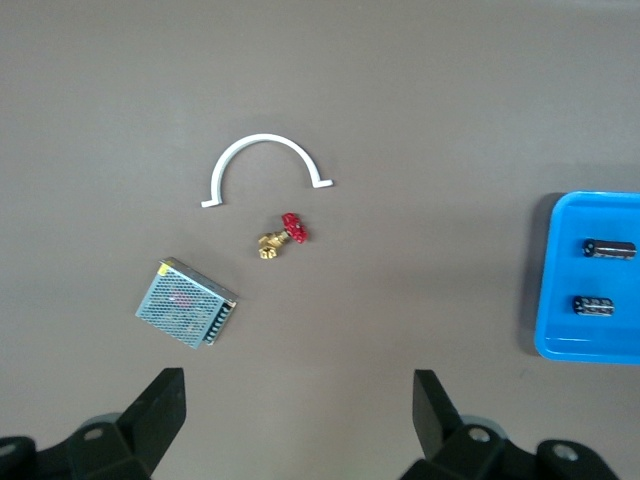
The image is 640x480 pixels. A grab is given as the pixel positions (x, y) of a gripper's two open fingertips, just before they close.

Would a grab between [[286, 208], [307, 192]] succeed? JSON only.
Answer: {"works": false, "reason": "finger_hits_object"}

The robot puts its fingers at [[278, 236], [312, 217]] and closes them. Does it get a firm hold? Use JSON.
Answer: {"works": true}

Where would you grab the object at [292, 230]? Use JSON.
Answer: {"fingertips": [[284, 233], [306, 219]]}

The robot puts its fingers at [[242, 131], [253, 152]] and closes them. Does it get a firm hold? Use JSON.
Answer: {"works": true}

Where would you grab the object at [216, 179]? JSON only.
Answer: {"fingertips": [[255, 128], [259, 148]]}

